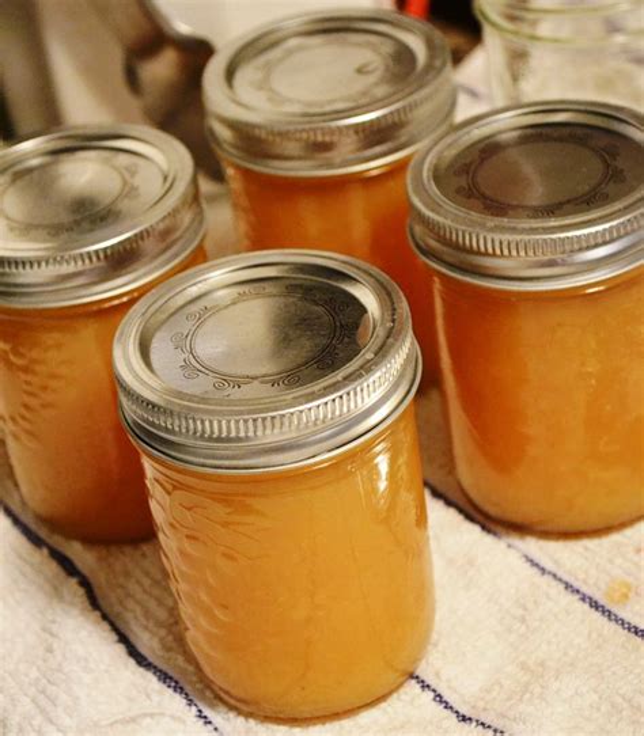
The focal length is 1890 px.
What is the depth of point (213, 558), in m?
0.465
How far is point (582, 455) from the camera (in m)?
0.516
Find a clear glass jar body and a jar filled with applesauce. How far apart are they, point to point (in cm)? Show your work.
Clear glass jar body: at (303, 575), depth ≈ 46.2 cm
Jar filled with applesauce: at (285, 474), depth ≈ 44.4 cm
Gap in the image plane ≈ 2.6 cm
Depth gap = 46.2 - 44.4 = 1.8 cm
Straight-line distance = √(gap in the image plane² + depth gap²) = √(2.6² + 1.8²) = 3.2 cm
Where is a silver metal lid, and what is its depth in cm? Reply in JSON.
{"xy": [264, 359], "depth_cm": 46.4}
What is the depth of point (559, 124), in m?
0.530
